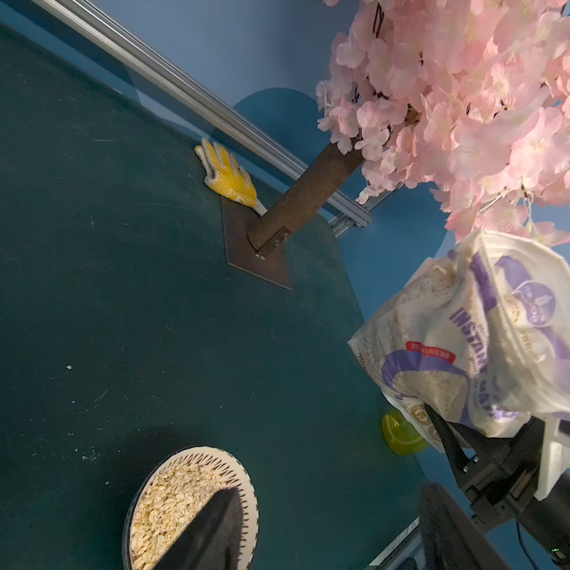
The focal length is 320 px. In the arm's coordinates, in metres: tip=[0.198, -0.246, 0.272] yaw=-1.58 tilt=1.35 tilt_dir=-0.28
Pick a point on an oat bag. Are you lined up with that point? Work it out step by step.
Oat bag: pixel (485, 343)
Where the gripper would land if it went straight down: below the image
Offset right in the image ≈ 0.098 m
Offset up in the image ≈ 0.088 m
Image right, in the arm's axes = (cos(yaw), sin(yaw)) = (cos(-1.58), sin(-1.58)) = (-0.009, -1.000)
Image up, in the arm's axes = (-sin(yaw), cos(yaw)) = (1.000, -0.009)
Move = offset right × image right + offset up × image up = 0.098 × (-0.009, -1.000) + 0.088 × (1.000, -0.009) = (0.087, -0.099) m
New position = tip + move = (0.198, -0.246) + (0.087, -0.099) = (0.285, -0.345) m
Length of the move = √(0.087² + (-0.099)²) = 0.132 m
Lined up (within 0.02 m)? 0.132 ≥ 0.02, so no
